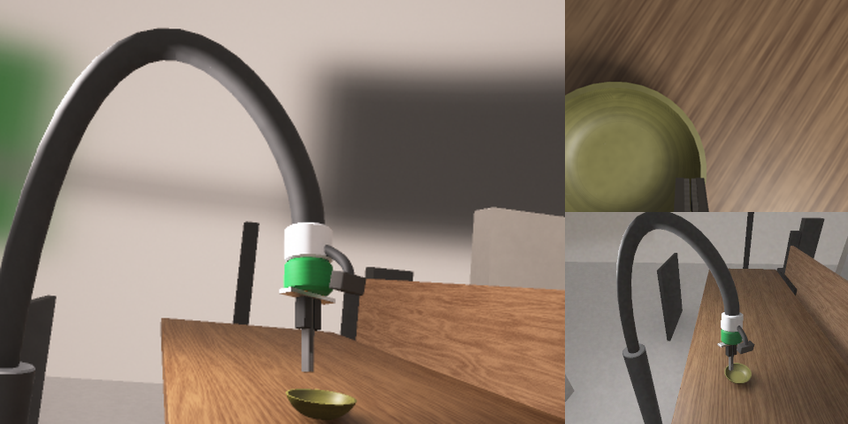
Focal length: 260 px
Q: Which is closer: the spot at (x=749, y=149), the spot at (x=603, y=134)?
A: The spot at (x=603, y=134)
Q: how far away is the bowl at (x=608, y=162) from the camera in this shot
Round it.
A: 15 cm
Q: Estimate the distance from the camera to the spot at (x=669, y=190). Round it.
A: 15 cm
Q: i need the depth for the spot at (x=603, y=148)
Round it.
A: 15 cm
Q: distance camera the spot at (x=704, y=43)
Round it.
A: 16 cm
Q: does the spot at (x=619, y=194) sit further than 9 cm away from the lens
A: Yep
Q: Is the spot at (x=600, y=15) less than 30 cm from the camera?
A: Yep
